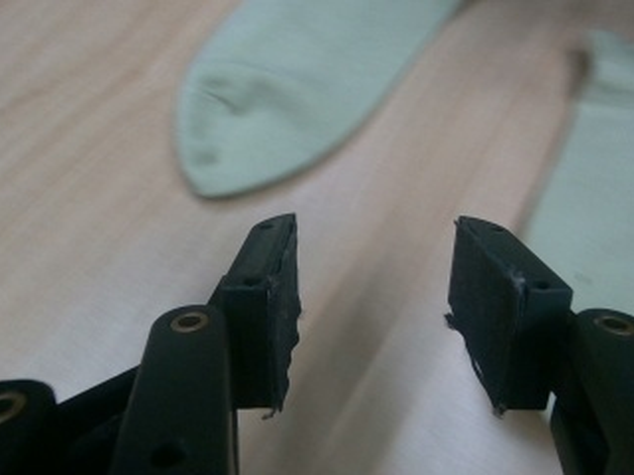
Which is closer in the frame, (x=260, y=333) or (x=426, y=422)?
(x=260, y=333)

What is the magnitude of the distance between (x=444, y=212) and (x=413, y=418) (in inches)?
2.89

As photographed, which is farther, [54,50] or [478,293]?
[54,50]

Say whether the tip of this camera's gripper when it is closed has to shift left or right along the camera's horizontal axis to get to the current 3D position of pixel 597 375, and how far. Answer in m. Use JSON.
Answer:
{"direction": "right", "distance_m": 0.025}

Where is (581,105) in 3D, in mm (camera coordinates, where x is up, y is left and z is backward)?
(56, -112, -176)

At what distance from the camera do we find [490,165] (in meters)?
0.167

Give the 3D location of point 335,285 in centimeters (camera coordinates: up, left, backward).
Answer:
(-1.7, -0.7, -15.1)

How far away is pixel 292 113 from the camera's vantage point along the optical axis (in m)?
0.174

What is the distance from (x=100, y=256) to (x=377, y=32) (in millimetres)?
146

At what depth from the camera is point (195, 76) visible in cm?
18.0

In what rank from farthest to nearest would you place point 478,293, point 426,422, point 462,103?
point 462,103
point 426,422
point 478,293

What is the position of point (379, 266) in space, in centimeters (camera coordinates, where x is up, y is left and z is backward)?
(-1.0, -2.2, -15.3)

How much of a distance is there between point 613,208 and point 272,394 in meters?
0.150

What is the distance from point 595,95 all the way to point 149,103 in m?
0.186

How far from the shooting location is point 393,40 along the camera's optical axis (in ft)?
0.618

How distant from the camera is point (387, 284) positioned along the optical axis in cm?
15.1

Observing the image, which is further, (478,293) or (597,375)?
(478,293)

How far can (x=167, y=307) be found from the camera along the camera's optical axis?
0.485ft

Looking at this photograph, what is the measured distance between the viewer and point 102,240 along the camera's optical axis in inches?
6.14

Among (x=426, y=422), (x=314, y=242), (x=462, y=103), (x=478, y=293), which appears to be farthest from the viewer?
(x=462, y=103)

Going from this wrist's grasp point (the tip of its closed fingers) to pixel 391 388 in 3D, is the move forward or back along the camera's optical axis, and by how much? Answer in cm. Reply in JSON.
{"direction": "forward", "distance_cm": 2.6}

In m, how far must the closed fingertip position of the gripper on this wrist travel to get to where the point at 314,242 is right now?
0.046

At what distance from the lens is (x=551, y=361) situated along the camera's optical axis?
0.245 feet

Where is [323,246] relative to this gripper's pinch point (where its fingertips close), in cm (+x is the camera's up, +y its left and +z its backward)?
(0.4, 1.2, -4.3)

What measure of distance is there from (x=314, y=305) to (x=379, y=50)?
4.54 inches

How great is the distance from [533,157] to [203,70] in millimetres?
140

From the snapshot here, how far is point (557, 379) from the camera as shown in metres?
0.073
